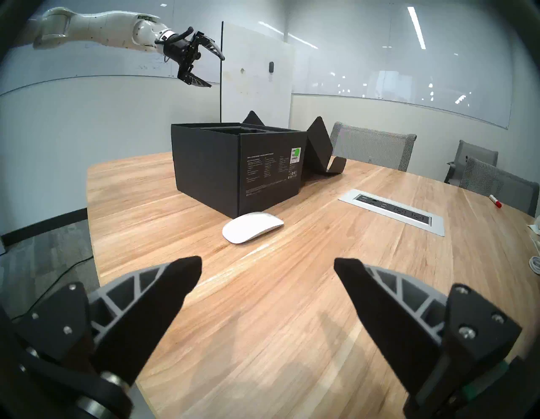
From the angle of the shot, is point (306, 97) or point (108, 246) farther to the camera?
point (306, 97)

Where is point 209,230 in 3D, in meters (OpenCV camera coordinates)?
(-0.096, 0.044, 0.342)

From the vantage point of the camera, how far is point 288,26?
2594 millimetres

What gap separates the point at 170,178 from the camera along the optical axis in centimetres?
57.0

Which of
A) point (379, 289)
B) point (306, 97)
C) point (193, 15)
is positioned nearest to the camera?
point (379, 289)

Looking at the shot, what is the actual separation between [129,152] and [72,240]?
37.24 inches

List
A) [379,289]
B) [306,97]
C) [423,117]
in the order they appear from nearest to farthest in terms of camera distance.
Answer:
[379,289], [423,117], [306,97]

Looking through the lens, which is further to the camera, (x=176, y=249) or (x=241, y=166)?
(x=241, y=166)

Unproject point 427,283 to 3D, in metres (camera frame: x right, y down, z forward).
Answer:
(0.224, 0.110, 0.252)

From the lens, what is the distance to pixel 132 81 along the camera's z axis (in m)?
1.654

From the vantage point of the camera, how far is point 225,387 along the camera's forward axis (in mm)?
139

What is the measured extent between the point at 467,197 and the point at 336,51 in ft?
8.303

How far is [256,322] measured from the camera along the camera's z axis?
19.7 cm

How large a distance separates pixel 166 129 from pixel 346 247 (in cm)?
223.7

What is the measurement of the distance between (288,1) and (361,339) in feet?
12.455

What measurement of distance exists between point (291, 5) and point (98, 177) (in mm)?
3474

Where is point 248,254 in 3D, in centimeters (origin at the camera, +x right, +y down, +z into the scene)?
(-2.6, 7.2, 29.4)

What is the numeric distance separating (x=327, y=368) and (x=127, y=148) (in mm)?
2286

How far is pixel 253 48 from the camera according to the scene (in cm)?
205.9

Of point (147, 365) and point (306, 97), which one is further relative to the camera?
point (306, 97)

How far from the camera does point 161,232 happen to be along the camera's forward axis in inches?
12.79

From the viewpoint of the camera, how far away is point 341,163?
2.272 feet

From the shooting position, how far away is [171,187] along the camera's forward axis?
510 millimetres
